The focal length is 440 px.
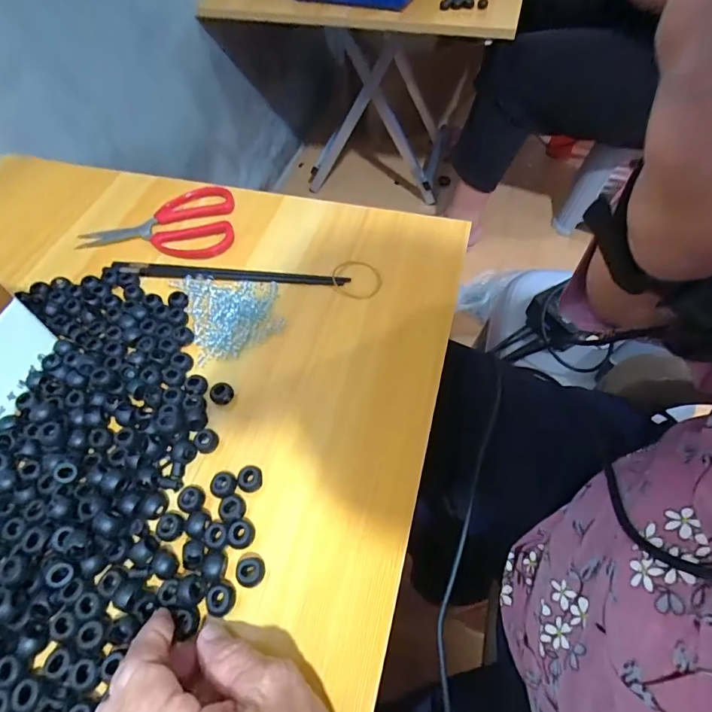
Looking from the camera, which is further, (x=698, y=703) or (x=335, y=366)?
(x=335, y=366)

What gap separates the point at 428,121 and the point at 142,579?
153.4cm

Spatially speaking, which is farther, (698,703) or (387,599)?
(387,599)

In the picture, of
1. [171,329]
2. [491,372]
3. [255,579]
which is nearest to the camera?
[255,579]

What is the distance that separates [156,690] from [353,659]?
109mm

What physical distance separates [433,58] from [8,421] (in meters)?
1.234

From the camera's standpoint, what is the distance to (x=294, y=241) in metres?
0.438

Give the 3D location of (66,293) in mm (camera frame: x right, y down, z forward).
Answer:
(-269, -58, 411)

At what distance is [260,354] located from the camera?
1.235 ft

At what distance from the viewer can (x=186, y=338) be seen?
0.381 metres

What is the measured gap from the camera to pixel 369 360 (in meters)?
0.374

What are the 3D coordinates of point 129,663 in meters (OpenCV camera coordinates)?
(-0.106, 0.144, 0.207)

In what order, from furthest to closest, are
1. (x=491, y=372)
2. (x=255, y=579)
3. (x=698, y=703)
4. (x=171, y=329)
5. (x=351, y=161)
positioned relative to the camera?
(x=351, y=161) > (x=491, y=372) > (x=171, y=329) > (x=255, y=579) > (x=698, y=703)

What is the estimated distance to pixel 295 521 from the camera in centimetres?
30.1

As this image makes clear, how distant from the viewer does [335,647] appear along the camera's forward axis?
0.259 m

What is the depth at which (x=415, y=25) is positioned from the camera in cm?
79.2

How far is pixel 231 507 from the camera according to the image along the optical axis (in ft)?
0.971

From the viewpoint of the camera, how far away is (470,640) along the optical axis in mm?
634

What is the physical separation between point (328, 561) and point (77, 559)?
153 mm

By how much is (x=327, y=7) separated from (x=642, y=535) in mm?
957

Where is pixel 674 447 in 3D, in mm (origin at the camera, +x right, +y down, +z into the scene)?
(202, 58, 280)

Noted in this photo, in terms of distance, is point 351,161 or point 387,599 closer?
point 387,599

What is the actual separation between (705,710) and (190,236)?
0.503 meters
